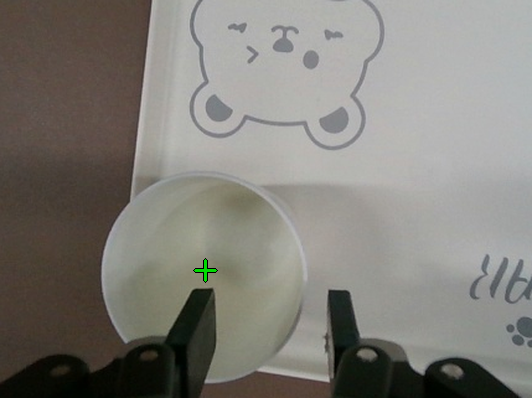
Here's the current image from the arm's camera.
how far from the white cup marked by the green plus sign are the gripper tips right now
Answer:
Around 8.8 cm, I'd say.
